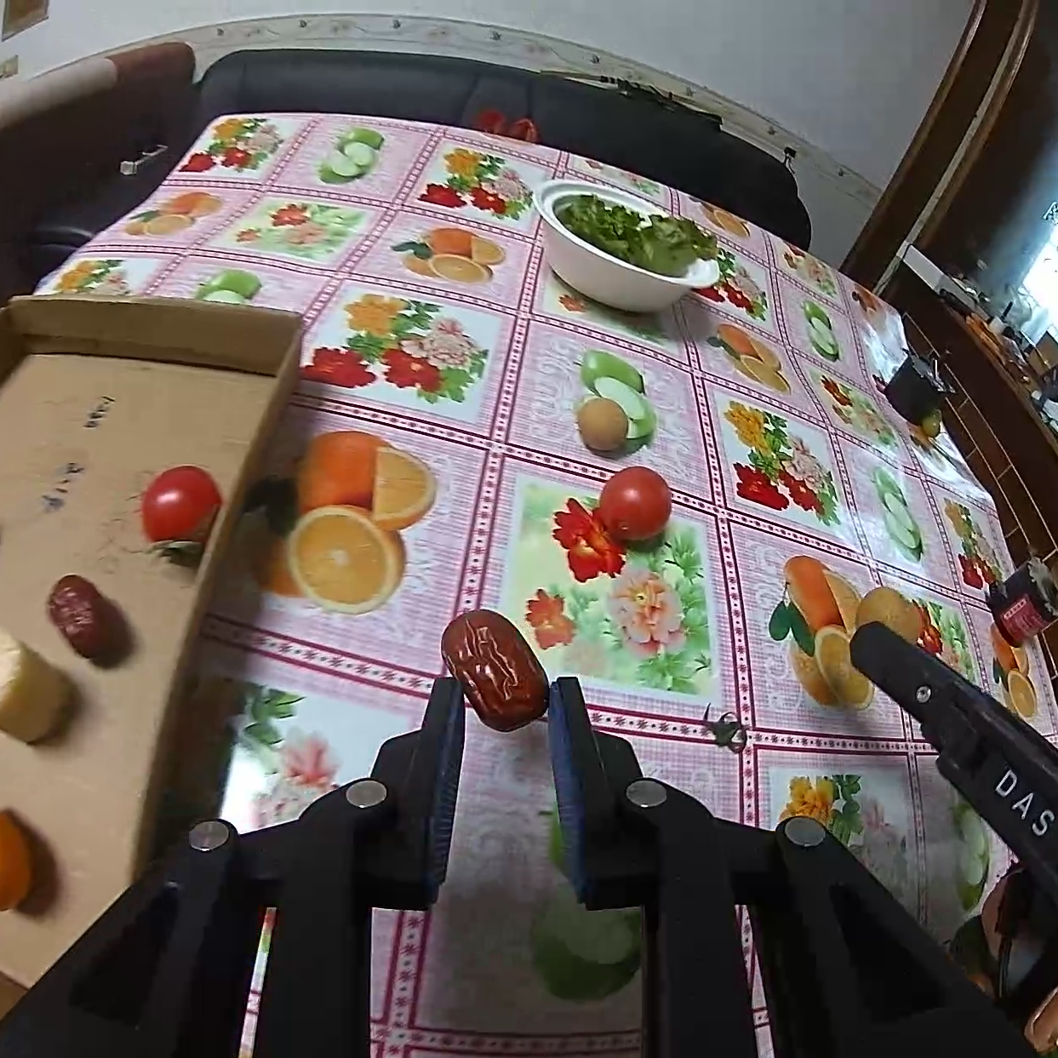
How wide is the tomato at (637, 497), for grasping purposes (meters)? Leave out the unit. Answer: 0.032
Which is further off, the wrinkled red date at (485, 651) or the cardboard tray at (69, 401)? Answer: cardboard tray
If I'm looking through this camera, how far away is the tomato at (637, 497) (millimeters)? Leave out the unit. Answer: 217
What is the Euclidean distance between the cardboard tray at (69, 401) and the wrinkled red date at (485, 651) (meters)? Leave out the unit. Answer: 0.251
